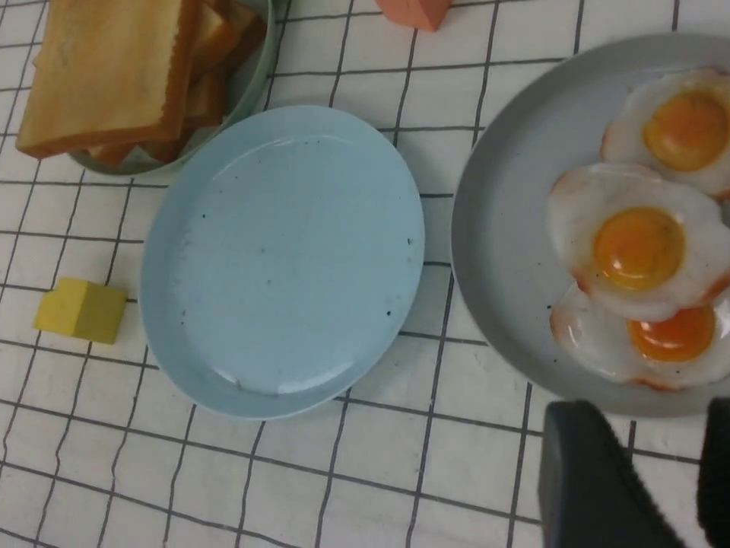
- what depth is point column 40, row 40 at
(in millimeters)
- 575 mm
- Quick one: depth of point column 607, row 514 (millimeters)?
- 80 mm
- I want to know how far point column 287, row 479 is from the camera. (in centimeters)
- 38 cm
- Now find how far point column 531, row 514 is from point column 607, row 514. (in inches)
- 10 in
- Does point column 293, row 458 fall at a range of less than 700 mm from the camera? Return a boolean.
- True
